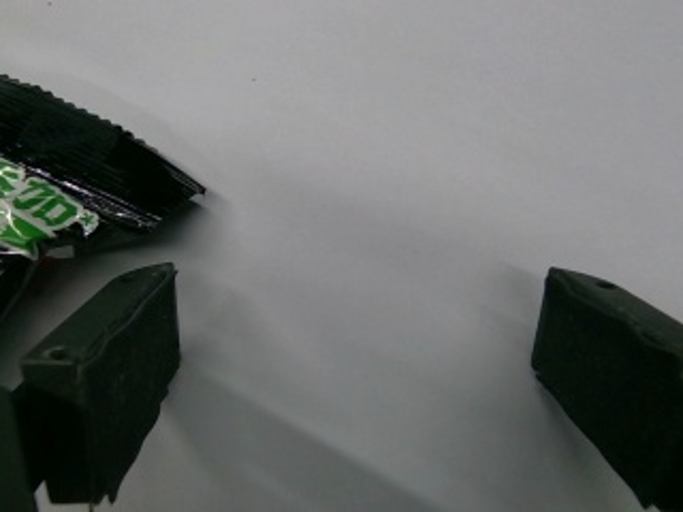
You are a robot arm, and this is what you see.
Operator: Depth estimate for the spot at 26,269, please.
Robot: 8.0 centimeters.
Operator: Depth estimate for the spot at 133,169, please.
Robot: 10.4 centimeters.
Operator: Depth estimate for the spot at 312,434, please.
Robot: 9.4 centimeters.
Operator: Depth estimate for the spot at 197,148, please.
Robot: 12.6 centimeters.
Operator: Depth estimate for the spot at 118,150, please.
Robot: 10.7 centimeters.
